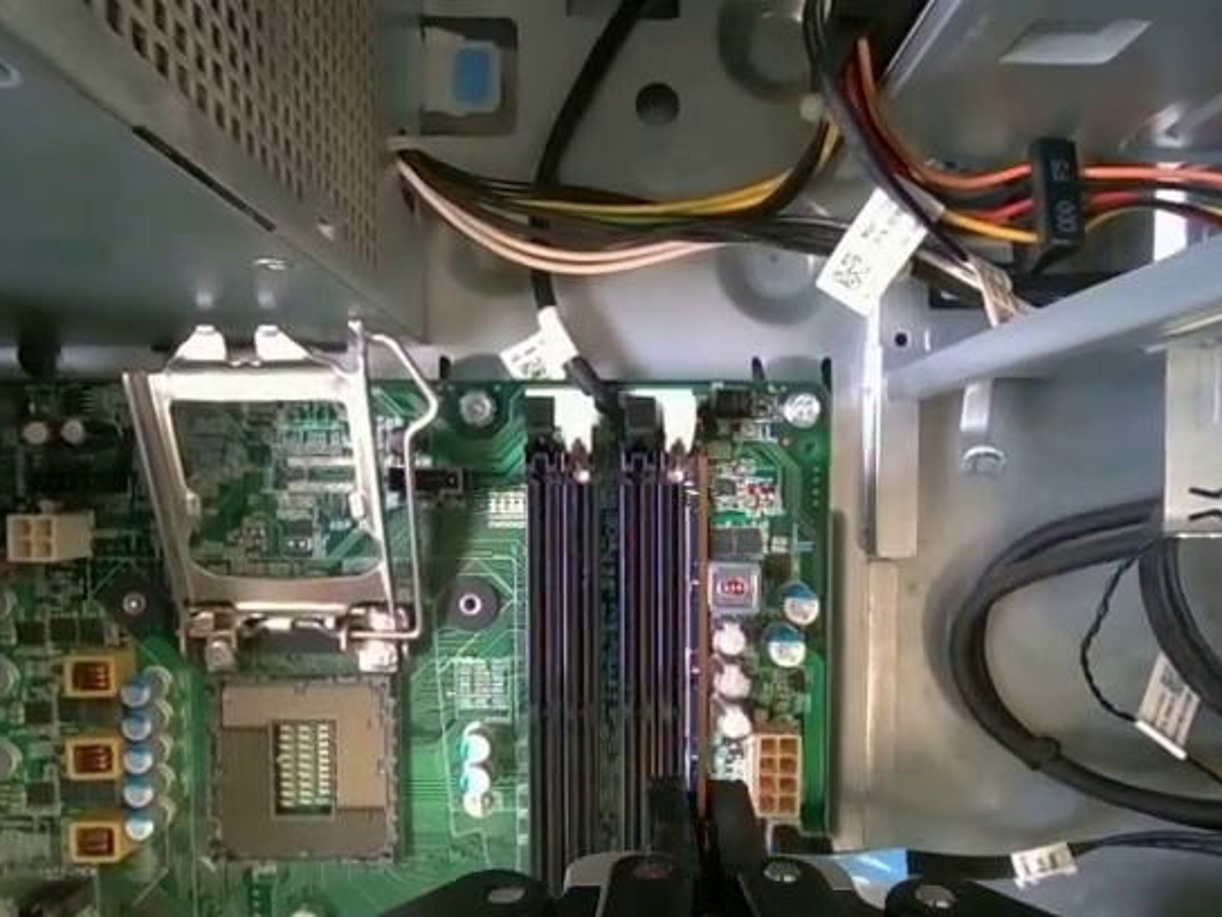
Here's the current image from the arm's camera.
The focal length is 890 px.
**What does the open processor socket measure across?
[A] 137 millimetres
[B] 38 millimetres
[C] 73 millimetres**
B

